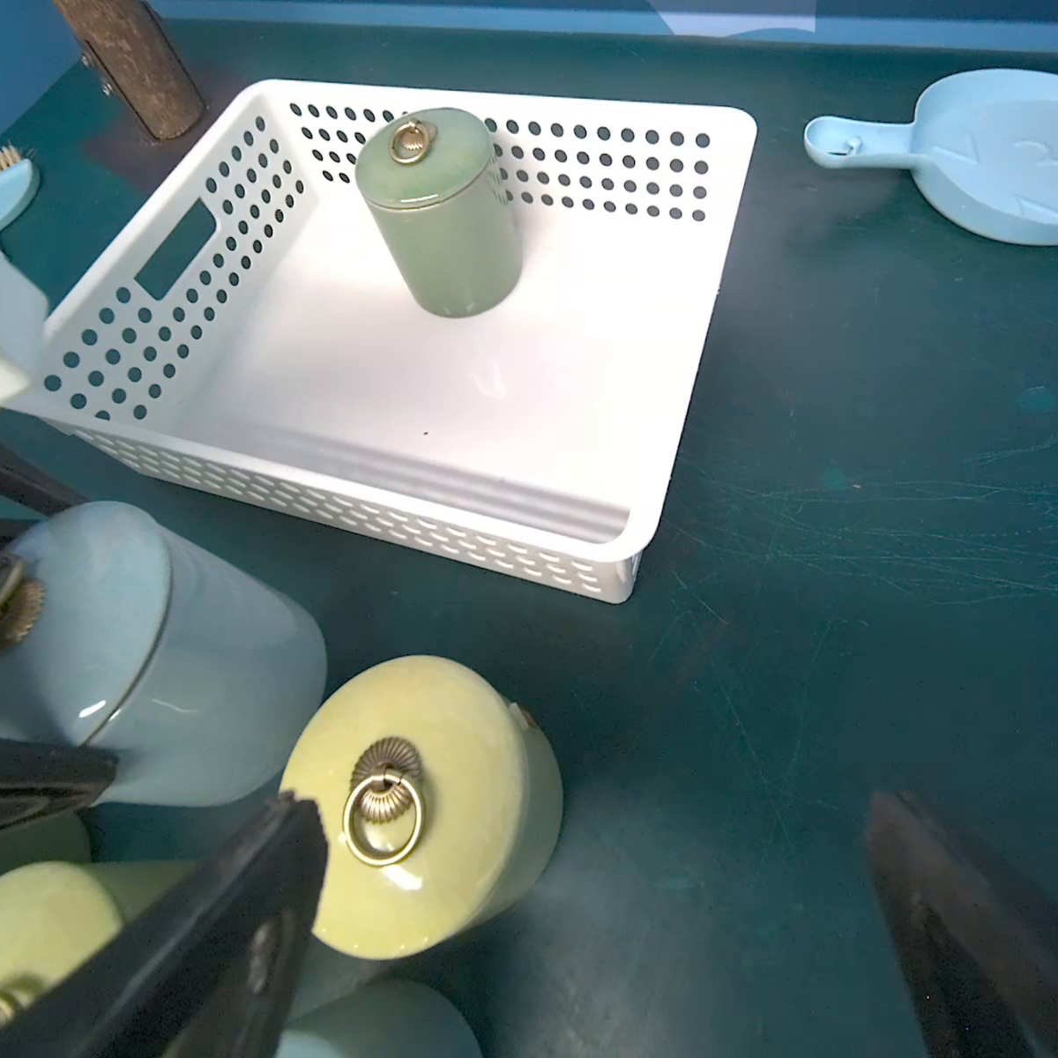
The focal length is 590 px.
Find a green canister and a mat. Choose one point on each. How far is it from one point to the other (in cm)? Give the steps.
Green canister: at (444, 219), depth ≈ 33.3 cm
Mat: at (1022, 459), depth ≈ 31.3 cm
Difference across the image ≈ 33.4 cm
Depth difference = 33.3 - 31.3 = 2.0 cm
Distance = √(difference across the image² + depth difference²) = √(33.4² + 2.0²) = 33.5 cm
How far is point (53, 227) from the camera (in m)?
0.50
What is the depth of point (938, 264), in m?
0.38
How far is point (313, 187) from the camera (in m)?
0.45
